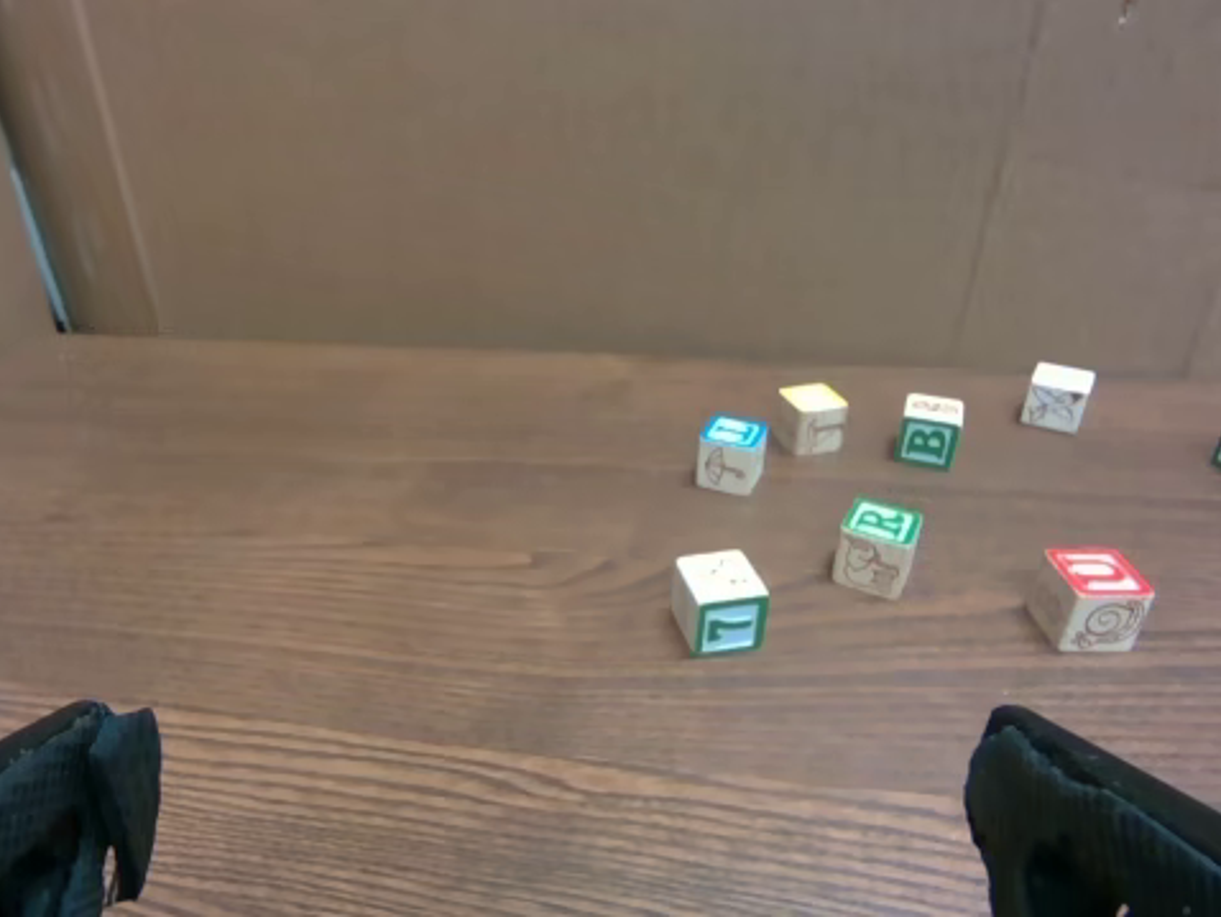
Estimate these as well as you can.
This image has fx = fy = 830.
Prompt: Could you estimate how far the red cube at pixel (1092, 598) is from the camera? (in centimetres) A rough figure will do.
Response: 33 cm

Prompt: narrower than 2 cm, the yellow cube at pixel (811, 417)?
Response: No

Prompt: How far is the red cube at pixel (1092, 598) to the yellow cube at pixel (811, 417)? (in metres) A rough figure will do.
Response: 0.18 m

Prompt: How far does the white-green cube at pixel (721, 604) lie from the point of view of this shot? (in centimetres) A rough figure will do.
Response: 33 cm

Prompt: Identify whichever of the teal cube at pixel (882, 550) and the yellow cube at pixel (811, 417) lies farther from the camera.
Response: The yellow cube

